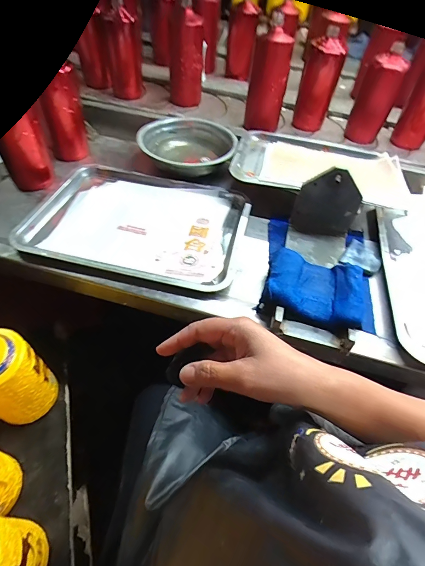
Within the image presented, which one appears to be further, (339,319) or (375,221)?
(375,221)

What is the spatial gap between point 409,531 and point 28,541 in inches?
15.96

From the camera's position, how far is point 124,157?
2.405ft

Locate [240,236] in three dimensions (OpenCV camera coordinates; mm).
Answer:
(47, -79, 546)

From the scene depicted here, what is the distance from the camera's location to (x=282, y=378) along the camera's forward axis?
0.835ft

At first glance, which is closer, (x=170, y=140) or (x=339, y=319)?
(x=339, y=319)

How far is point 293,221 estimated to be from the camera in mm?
572

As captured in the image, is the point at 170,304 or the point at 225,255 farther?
the point at 225,255

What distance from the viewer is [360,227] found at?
593 mm

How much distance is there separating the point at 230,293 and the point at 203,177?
283 millimetres

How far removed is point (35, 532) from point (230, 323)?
371 mm

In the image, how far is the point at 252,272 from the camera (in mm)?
506

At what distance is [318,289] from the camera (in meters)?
0.45

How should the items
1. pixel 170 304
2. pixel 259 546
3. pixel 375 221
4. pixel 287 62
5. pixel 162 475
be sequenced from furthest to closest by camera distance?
pixel 287 62
pixel 375 221
pixel 170 304
pixel 162 475
pixel 259 546

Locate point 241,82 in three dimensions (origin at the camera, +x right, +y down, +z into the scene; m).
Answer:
(0.085, -0.582, 0.933)

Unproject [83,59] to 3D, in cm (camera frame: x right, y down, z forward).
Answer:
(-34.7, -60.2, 86.5)

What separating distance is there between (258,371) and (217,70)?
1079 mm

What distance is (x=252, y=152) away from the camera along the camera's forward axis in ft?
2.15

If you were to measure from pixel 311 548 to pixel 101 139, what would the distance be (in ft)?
2.70

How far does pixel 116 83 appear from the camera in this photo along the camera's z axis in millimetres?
829

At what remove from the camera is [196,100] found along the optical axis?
0.85 meters

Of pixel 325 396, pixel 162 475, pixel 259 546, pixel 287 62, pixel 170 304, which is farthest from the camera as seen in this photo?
pixel 287 62

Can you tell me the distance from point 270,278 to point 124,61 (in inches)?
28.13
